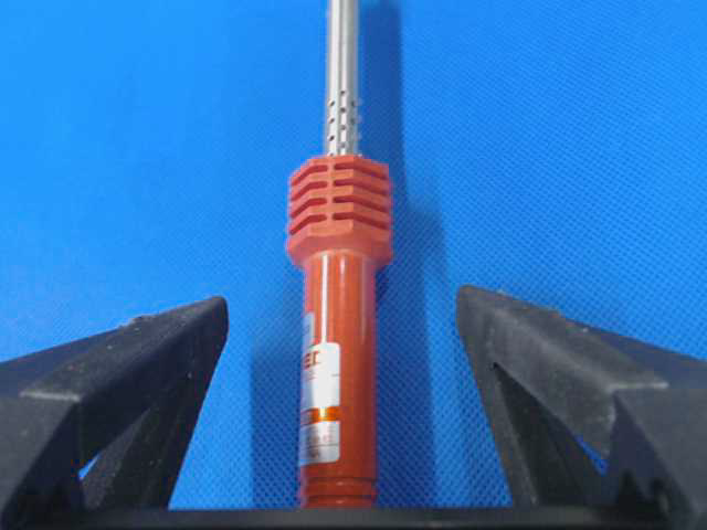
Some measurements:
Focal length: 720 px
Tell me the distance from the viewpoint to the spot at pixel (x=368, y=218).
~15.4 centimeters
Give the depth of the spot at pixel (x=703, y=128) relative to the camera.
~15.2 centimeters
For the log: distance between the spot at pixel (x=703, y=128) and the spot at pixel (x=368, y=218)?
~7.4 centimeters
